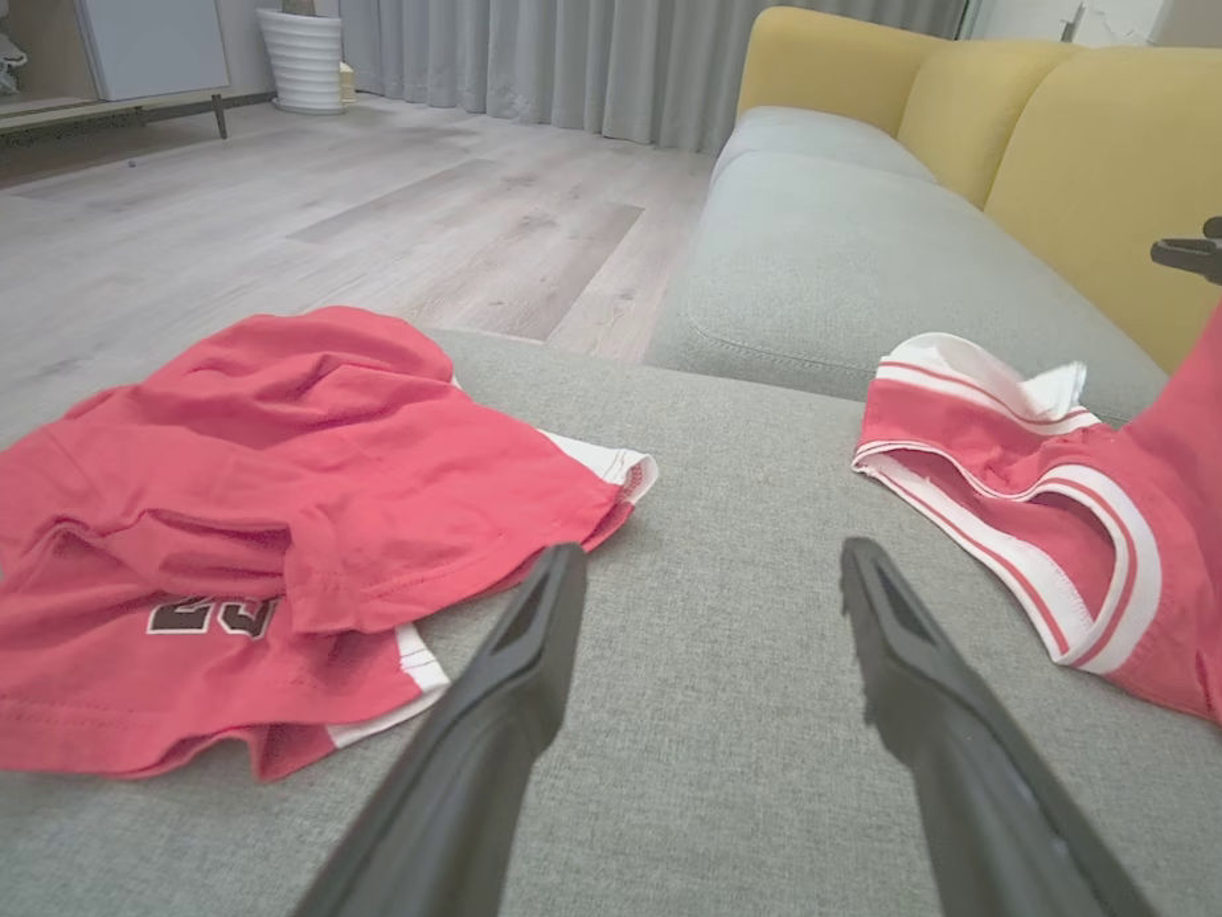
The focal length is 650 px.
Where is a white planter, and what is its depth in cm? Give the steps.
Pixel: (300, 37)
Opposite edges: (272, 62), (340, 60)
Size in the image = sqrt((340 - 272)^2 + (62 - 60)^2) = 68 px
True size: about 27.4 cm
Depth = focal length * true size / size in the image = 650 * 27.4 / 68 = 261.9 cm
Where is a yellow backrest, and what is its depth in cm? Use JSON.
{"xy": [1169, 136], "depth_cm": 84.0}
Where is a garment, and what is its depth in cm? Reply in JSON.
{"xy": [277, 498], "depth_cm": 21.9}
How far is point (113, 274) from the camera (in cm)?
122.8
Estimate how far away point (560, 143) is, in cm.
300.3
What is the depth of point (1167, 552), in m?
0.247
